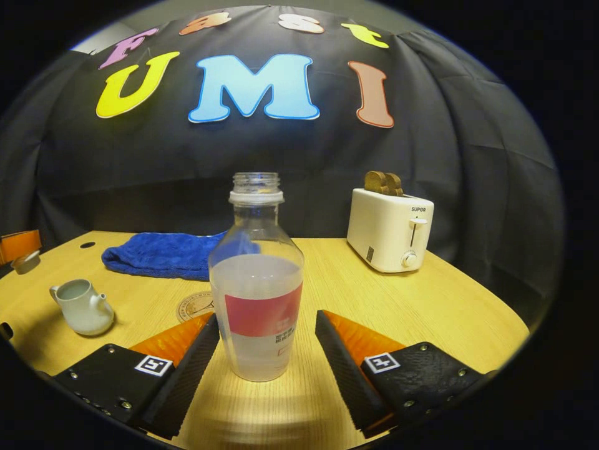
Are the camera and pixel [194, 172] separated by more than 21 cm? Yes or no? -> yes
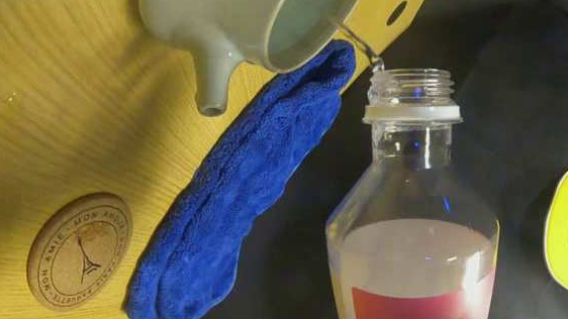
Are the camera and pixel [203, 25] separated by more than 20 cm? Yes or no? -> no
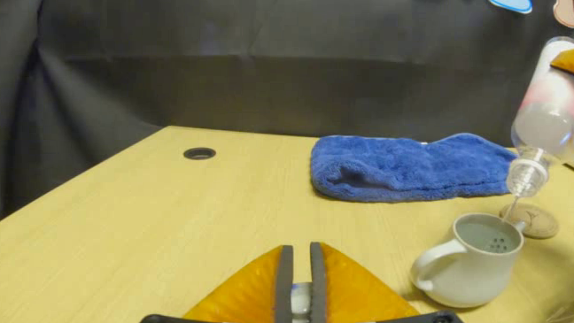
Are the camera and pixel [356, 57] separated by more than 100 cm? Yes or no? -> no
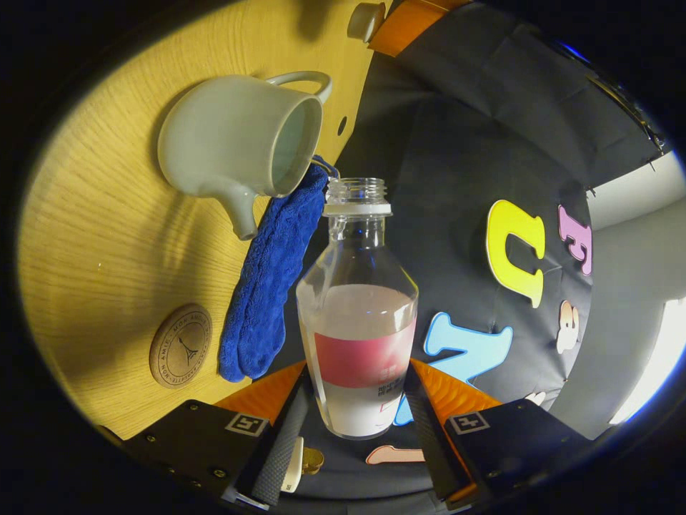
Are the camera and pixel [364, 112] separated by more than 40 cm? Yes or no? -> yes
